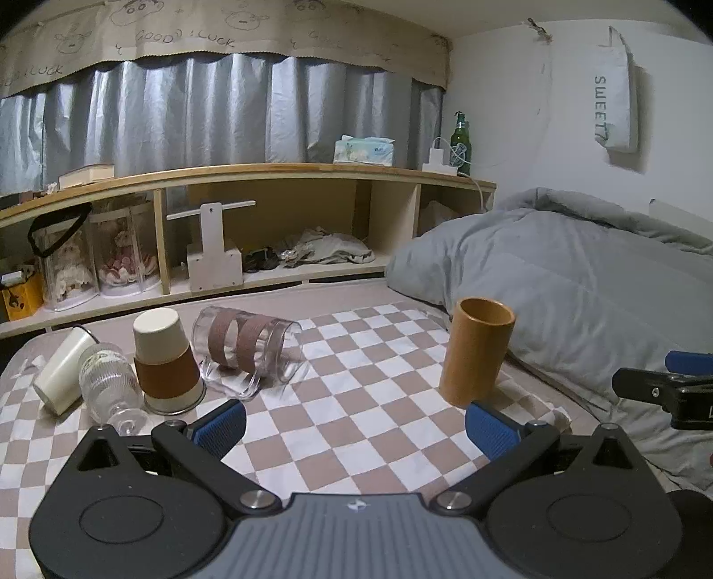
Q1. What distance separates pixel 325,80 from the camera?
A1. 35.3 inches.

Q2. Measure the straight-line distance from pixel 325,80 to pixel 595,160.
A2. 35.0 inches.

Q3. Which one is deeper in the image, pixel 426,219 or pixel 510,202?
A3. Pixel 426,219.

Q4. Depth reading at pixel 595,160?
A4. 26.8 inches.

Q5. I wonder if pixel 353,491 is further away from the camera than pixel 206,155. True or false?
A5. False.

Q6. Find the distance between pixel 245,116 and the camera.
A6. 33.2 inches.

